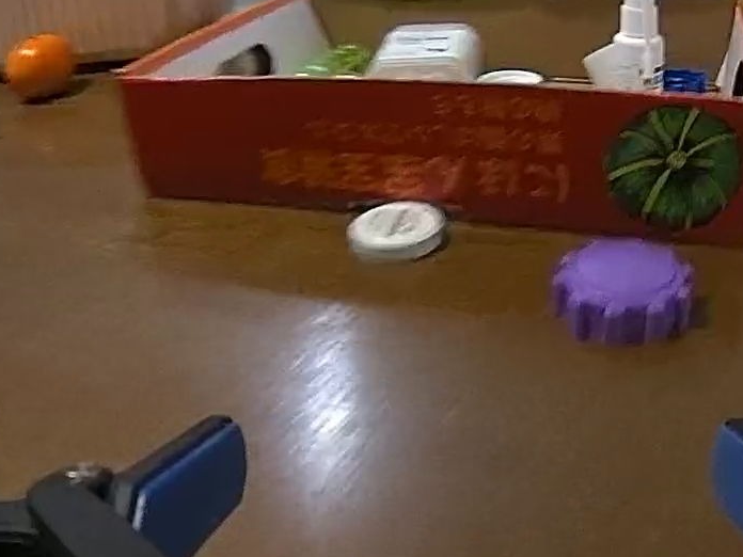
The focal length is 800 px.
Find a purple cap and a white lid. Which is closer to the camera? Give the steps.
Purple cap: at (622, 292), depth ≈ 27.7 cm
White lid: at (397, 232), depth ≈ 34.1 cm
Compare the depths: 27.7 < 34.1
Closer: purple cap
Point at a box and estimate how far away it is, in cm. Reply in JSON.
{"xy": [461, 154], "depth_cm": 34.3}
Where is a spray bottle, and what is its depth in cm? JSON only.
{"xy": [636, 46], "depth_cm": 41.0}
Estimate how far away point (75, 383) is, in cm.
26.5
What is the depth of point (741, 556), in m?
0.191
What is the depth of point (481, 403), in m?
0.253
